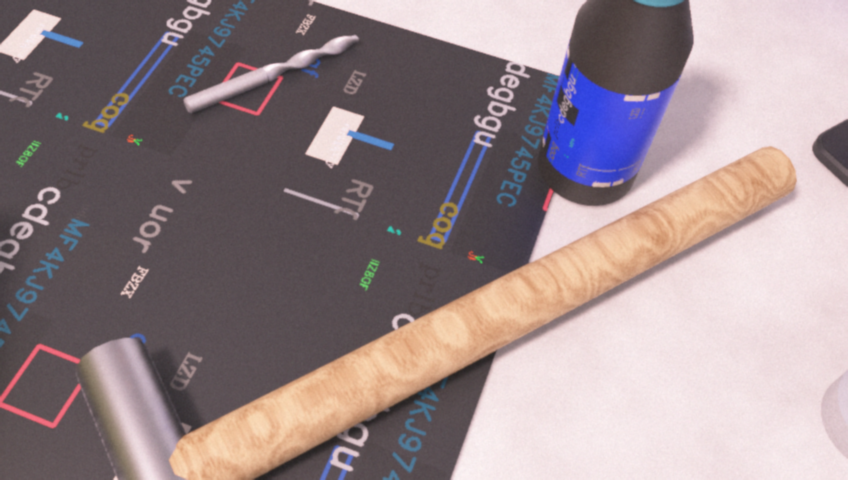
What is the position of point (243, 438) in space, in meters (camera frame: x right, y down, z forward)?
(-0.063, 0.069, 0.292)

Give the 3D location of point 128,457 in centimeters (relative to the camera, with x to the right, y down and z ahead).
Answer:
(-10.1, 7.4, 28.7)

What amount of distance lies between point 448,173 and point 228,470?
0.561 ft

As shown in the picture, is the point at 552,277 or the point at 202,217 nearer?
the point at 552,277

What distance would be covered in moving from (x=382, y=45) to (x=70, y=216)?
0.576ft

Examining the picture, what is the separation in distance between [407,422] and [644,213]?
133 millimetres

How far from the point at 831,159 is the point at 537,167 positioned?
0.143m

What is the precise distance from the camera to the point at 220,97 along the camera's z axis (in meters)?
0.404

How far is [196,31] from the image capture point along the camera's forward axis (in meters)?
0.435

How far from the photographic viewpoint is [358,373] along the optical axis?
308 mm

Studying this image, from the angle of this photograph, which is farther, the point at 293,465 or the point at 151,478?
the point at 293,465

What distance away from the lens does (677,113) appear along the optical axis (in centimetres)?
42.5

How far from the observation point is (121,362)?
304mm

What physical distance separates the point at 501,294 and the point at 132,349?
0.141 metres

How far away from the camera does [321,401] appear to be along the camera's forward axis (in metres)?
0.301

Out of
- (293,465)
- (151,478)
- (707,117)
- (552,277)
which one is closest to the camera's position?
(151,478)

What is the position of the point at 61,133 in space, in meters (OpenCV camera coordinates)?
(-0.170, -0.050, 0.393)

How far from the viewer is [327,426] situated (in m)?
0.302

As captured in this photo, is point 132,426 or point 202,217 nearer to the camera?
point 132,426

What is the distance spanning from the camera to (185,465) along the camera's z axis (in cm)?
28.6

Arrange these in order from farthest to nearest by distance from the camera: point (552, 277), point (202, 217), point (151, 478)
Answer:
point (202, 217), point (552, 277), point (151, 478)

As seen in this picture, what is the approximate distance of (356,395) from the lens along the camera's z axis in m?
0.305
